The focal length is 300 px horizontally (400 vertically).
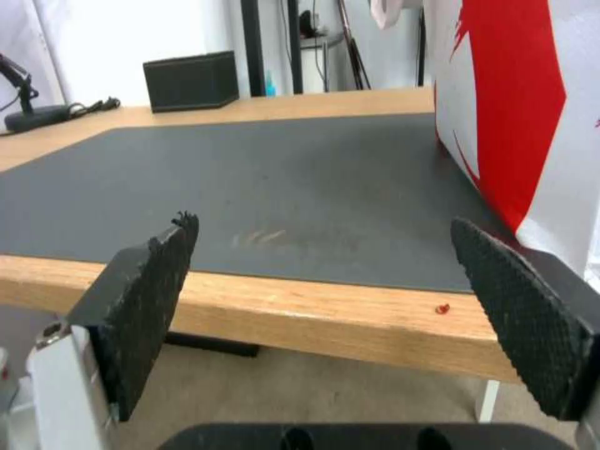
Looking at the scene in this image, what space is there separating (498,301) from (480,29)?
142 mm

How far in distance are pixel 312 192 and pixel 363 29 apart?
2788 millimetres

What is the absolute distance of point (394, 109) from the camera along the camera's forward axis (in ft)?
1.877

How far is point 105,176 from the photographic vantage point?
1.421 ft

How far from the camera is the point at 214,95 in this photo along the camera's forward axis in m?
0.750

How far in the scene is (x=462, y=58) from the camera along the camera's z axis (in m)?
0.201

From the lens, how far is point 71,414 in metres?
0.056

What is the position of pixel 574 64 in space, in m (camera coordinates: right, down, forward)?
(0.122, -0.053, 0.136)

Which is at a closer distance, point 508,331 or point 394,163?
point 508,331

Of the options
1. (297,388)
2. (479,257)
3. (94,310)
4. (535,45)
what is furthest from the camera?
(297,388)

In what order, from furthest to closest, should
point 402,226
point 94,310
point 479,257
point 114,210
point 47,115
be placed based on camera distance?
point 47,115
point 114,210
point 402,226
point 479,257
point 94,310

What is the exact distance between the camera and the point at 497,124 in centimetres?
18.2

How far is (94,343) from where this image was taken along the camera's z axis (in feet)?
0.234

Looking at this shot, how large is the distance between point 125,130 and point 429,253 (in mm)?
643

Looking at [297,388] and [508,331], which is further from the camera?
[297,388]

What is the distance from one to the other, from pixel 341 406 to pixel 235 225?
907 mm

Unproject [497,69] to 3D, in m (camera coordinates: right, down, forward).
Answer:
(0.113, -0.066, 0.174)

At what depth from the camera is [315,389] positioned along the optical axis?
1087 mm

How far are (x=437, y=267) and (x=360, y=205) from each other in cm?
9.2

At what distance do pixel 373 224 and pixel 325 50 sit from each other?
176.7 cm

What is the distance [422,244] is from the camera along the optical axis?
0.749ft

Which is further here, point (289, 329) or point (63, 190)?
point (63, 190)

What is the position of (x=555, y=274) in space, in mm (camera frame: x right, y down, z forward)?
(70, 11, 84)
